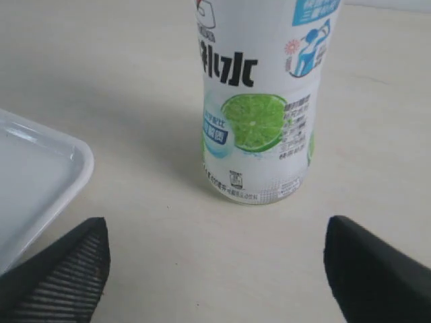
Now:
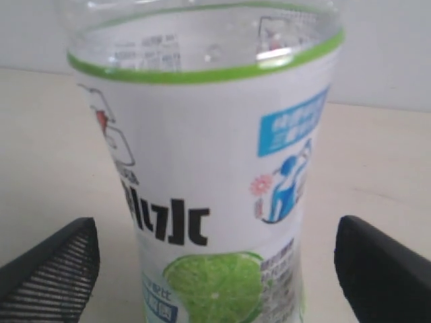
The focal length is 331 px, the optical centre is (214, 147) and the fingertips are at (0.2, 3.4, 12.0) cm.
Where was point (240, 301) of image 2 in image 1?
[268, 129]
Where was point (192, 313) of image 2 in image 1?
[237, 135]
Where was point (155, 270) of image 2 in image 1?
[216, 107]
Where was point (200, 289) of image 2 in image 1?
[244, 118]
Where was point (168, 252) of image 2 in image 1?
[227, 92]
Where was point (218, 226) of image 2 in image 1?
[261, 73]
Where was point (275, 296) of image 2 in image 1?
[292, 132]
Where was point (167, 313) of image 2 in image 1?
[220, 136]
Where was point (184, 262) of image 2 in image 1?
[237, 99]
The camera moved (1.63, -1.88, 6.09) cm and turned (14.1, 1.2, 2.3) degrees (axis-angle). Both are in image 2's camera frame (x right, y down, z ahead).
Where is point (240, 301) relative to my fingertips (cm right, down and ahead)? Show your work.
Match in image 1: (268, 129)
Lens distortion: small
With the camera's turn undone = (268, 129) rotated by (-14.1, -1.2, -2.3) degrees = (263, 209)
Disparity in y = 209 - 301 = -92 px
Pixels from centre = 209 - 147 = 62 px
Depth = (focal length · move down - pixels from centre · move ahead) / disparity = (331 · (-1.88) - 62 · 6.09) / (-92) = (-622.28 - 377.58) / (-92) = -999.86 / (-92) = 10.9 cm
Right of the camera = (x - centre x) · depth / focal length = (240 - 214) · 10.9 / 331 = 0.9 cm
Down from the camera = (y - centre y) · depth / focal length = (301 - 147) · 10.9 / 331 = 5.1 cm
From the fingertips = (right, down, depth) - fingertips = (0.9, 5.1, 10.9) - (0.2, 3.4, 12.0) = (0.7, 1.7, -1.1) cm
If I closed now, would that point be between the fingertips? maybe
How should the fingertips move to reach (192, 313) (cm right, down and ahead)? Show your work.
Match in image 1: (237, 135)
Lens distortion: small
With the camera's turn undone = (237, 135) rotated by (-14.1, -1.2, -2.3) degrees = (232, 217)
Disparity in y = 217 - 313 = -96 px
Pixels from centre = 217 - 147 = 70 px
Depth = (focal length · move down - pixels from centre · move ahead) / disparity = (331 · (-1.88) - 70 · 6.09) / (-96) = (-622.28 - 426.3) / (-96) = -1048.58 / (-96) = 10.9 cm
Right of the camera = (x - centre x) · depth / focal length = (192 - 214) · 10.9 / 331 = -0.7 cm
Down from the camera = (y - centre y) · depth / focal length = (313 - 147) · 10.9 / 331 = 5.5 cm
From the fingertips = (right, down, depth) - fingertips = (-0.7, 5.5, 10.9) - (0.2, 3.4, 12.0) = (-0.9, 2.1, -1.1) cm
If I closed now, would that point be between the fingertips? maybe
